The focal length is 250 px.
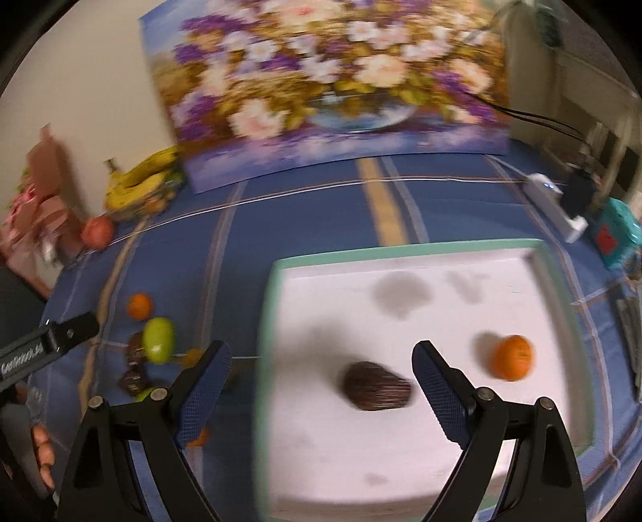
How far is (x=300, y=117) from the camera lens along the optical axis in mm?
315

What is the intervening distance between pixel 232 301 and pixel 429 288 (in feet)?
0.646

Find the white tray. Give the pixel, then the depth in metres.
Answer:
(441, 265), 0.227 metres

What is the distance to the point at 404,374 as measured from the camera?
0.178 m

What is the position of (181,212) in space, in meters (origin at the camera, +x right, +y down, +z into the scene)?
(-0.241, -0.109, 0.370)

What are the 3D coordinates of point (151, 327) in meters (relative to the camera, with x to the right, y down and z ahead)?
(-0.174, 0.054, 0.208)

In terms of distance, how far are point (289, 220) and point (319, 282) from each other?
10.2cm

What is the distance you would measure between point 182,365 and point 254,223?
19.4 cm

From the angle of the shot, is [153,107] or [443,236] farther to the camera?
[153,107]

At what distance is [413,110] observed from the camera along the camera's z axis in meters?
0.297

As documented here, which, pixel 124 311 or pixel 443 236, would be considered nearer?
pixel 443 236

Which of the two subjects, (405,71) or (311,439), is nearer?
(311,439)

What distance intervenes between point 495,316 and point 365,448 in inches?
6.44

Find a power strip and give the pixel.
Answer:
[554, 206]

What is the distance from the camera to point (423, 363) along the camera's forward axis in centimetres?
9.1

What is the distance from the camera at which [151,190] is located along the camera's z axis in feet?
1.164

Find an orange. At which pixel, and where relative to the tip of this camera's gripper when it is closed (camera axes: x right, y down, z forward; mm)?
(514, 356), offset (148, 26, 8)

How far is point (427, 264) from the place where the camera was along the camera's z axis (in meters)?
0.227

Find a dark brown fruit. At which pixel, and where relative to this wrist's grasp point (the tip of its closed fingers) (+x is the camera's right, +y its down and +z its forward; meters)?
[376, 386], offset (0.038, 0.039, 0.023)

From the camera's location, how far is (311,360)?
19.9 centimetres

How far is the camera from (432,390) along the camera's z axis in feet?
0.265
